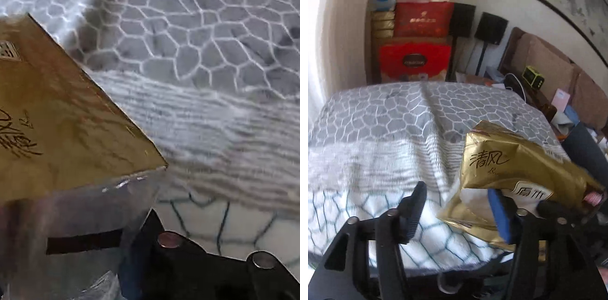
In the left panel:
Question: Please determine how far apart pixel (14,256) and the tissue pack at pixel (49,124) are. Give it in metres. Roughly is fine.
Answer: Approx. 0.04 metres.

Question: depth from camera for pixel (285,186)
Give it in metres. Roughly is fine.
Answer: Approx. 0.18 metres.

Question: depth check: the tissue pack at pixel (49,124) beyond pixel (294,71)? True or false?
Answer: False.

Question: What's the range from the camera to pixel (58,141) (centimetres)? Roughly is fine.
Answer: Approx. 8 centimetres.

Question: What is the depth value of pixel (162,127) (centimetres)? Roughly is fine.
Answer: Approx. 22 centimetres.

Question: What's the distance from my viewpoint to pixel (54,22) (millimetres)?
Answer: Approx. 306 millimetres.

